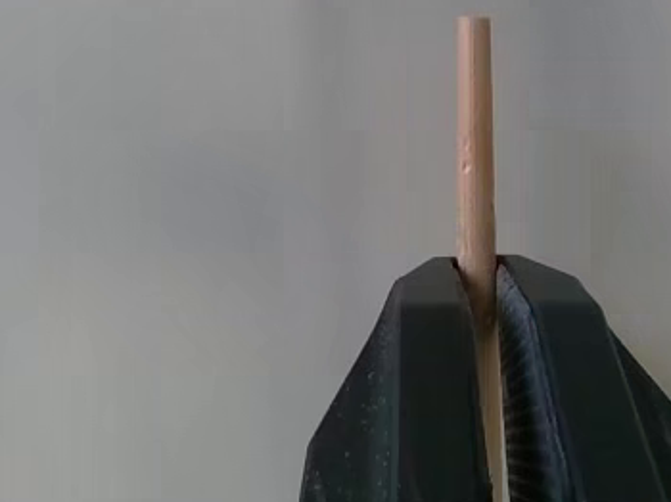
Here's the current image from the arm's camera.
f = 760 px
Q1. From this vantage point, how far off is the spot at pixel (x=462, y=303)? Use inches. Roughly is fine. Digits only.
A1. 3

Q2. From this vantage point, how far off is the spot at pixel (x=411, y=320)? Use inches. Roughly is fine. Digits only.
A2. 3

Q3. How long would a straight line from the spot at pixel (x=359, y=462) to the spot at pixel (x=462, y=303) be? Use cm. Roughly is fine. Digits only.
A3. 2

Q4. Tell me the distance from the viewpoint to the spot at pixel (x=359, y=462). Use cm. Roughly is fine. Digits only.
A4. 6

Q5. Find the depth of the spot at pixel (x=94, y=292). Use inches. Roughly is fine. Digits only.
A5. 5

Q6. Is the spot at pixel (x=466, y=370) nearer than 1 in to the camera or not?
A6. No.

